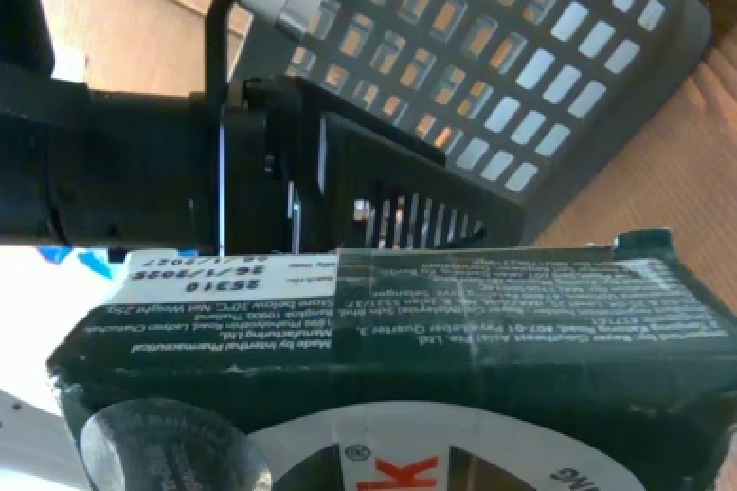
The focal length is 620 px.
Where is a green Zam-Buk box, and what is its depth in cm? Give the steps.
Location: (408, 436)
Edge pixels: (90, 477), (728, 450)
Size in pixels = √((728 - 90)² + (477 - 450)²) = 639 px
True size ≈ 6.5 cm
Distance from the camera = focal length · true size / size in pixels = 620 · 6.5 / 639 = 6.3 cm
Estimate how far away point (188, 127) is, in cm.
20.0
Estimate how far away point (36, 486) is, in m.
0.423
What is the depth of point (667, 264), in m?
0.074
